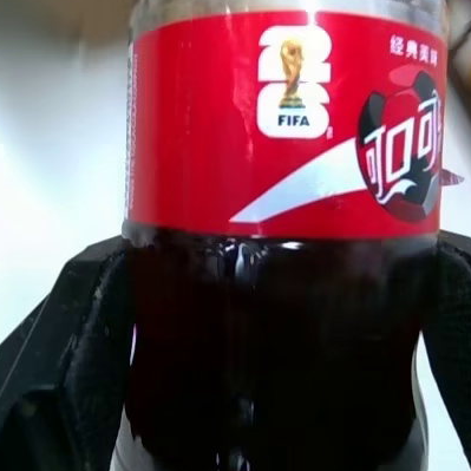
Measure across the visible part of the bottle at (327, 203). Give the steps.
Real size ≈ 5.4 cm
Opposite edges: (127, 194), (438, 208)
Size in the image = √((438 - 127)² + (208 - 194)²) = 311 px
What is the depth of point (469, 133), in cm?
36.5
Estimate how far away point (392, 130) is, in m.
0.072
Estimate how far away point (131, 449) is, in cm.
8.1
